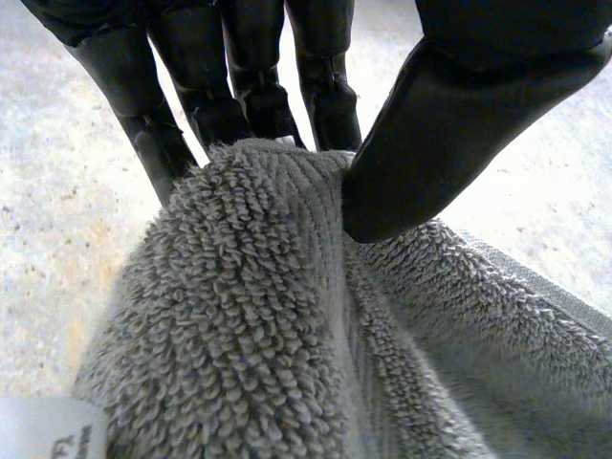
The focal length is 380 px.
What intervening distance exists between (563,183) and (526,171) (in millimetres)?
104

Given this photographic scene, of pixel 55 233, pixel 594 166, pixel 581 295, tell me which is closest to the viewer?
pixel 55 233

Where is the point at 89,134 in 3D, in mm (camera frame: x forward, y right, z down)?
(631, -369, -167)

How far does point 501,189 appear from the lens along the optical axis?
82.7 centimetres

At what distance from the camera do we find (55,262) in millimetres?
499

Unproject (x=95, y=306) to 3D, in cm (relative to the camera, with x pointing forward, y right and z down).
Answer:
(47.8, -27.2, 9.5)

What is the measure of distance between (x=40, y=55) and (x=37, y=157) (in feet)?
0.839

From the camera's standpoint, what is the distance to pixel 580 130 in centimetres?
104.7

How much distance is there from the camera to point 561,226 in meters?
0.815

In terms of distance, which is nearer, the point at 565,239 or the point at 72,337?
the point at 72,337

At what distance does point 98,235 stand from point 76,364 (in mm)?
183

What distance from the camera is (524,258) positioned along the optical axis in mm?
727

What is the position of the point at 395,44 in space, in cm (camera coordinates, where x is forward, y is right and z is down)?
(105.4, 25.0, -53.2)

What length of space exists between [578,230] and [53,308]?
0.985 metres

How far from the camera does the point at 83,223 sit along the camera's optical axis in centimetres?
54.1

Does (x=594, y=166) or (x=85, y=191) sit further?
(x=594, y=166)

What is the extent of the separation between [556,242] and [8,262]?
959 millimetres

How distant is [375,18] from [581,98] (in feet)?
2.251

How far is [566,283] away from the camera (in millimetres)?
721

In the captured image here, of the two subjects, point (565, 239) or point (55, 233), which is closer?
point (55, 233)

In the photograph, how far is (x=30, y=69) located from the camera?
2.222 ft

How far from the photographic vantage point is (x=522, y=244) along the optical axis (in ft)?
2.459

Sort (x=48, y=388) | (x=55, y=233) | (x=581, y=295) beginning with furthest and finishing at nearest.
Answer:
(x=581, y=295) > (x=55, y=233) > (x=48, y=388)
